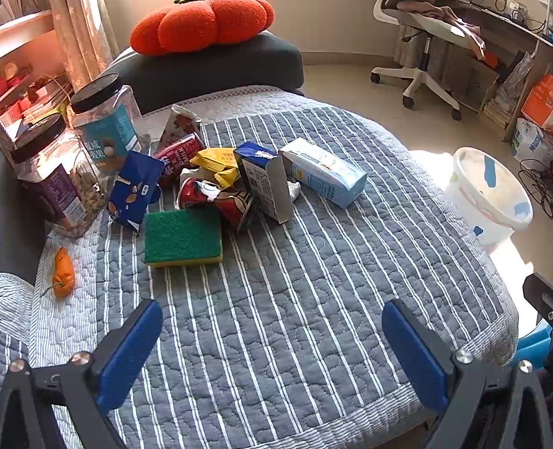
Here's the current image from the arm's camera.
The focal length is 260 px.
**Question:** Distance of pixel (381, 114) from the lens? Tell me briefly.
**Answer:** Approximately 112.3cm.

**Question:** How far are pixel (345, 144) and pixel (324, 88) from each other? Tell me briefly.
**Answer:** 111.4cm or so.

**Question:** Is pixel (345, 144) nearer the camera than pixel (191, 441), or is it the reverse? Tell me briefly.
**Answer:** Pixel (191, 441), I think.

**Question:** Which one is closer up, pixel (408, 285) or pixel (324, 88)? Tell me briefly.
**Answer:** Pixel (408, 285) is nearer the lens.

**Question:** Please tell me the depth of pixel (458, 211) as seen from the camera. Tell me briefly.
**Answer:** Looks like 32.6cm.

**Question:** Give an estimate of the distance between pixel (381, 114) and pixel (458, 211). Tell me briefly.
**Answer:** Approximately 97.8cm.

**Question:** Could you tell me how far apart pixel (408, 285) and pixel (372, 198) really are? Tell me briefly.
**Answer:** It comes to 13.1cm.

